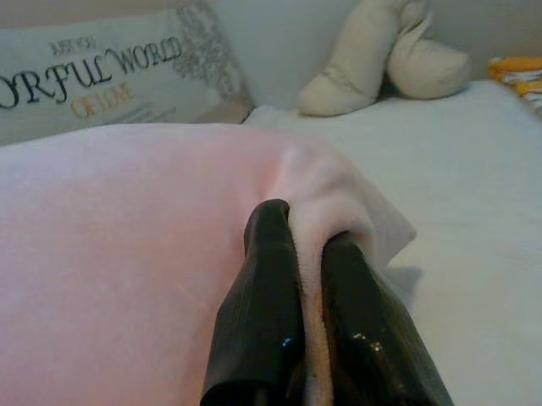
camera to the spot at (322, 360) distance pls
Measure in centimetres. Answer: Roughly 6.2 cm
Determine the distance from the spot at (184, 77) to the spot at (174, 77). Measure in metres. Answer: Roughly 0.044 m
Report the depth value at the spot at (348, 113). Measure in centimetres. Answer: Roughly 101.8 cm
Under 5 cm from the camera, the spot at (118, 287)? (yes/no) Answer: No
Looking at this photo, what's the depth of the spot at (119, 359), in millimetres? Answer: Roughly 75 mm
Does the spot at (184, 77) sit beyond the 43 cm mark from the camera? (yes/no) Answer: Yes
